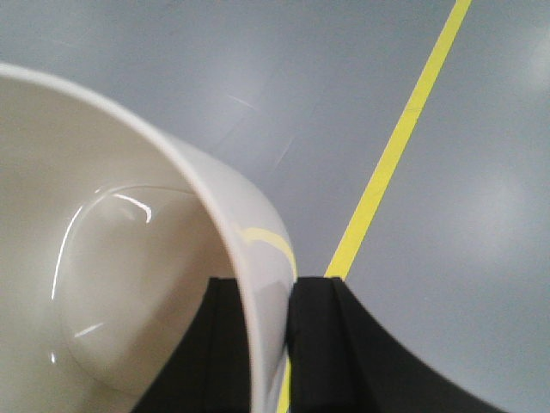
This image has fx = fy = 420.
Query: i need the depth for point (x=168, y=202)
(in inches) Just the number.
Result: 6.8
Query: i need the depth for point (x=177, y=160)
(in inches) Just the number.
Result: 3.6
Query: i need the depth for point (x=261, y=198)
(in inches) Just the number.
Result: 5.6
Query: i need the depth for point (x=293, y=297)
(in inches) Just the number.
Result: 4.1
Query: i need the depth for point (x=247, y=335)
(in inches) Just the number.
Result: 3.4
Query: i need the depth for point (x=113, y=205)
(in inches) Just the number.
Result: 6.7
